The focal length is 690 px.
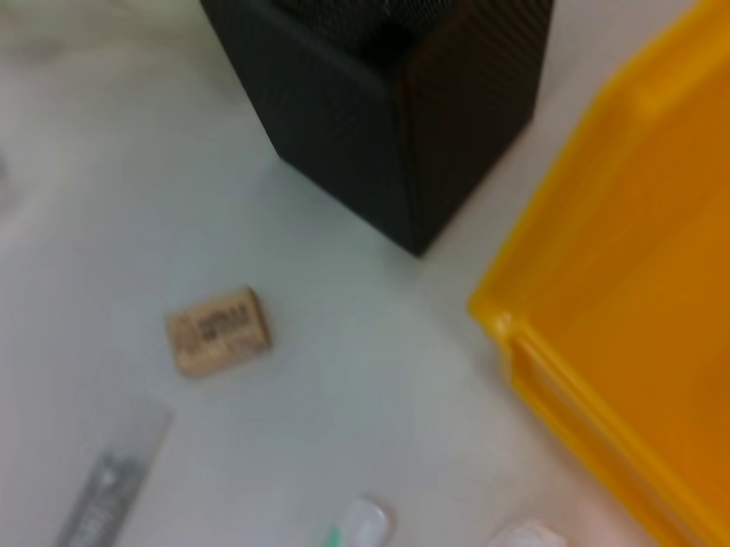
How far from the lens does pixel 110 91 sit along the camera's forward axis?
29.7 centimetres

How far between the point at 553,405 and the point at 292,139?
4.80 inches

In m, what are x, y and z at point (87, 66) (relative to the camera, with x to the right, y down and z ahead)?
(-0.124, -0.091, 0.303)

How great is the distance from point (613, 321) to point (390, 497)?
92 millimetres

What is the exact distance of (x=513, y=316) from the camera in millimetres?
177

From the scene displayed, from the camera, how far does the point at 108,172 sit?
28.2 cm

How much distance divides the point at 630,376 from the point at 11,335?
8.67 inches

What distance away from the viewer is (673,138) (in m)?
0.145

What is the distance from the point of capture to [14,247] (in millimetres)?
275

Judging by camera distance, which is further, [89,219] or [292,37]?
[89,219]

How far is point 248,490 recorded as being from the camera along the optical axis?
228mm

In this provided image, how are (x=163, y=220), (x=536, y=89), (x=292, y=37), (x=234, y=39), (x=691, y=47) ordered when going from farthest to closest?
(x=163, y=220)
(x=536, y=89)
(x=234, y=39)
(x=292, y=37)
(x=691, y=47)

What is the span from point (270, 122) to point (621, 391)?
0.481 feet

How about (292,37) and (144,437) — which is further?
(144,437)

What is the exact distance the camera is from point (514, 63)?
20.5 centimetres

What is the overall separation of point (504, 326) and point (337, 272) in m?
0.089

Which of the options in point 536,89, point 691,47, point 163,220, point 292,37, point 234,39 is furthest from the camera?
point 163,220

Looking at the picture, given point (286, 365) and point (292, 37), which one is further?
point (286, 365)

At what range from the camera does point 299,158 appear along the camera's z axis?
25.1cm

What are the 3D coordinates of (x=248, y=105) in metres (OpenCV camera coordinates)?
(-0.051, -0.070, 0.284)

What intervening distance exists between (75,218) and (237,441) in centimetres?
11.5

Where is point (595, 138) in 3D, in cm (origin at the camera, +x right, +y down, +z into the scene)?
(4.2, -2.6, 13.0)

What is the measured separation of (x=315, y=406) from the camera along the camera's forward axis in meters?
0.235
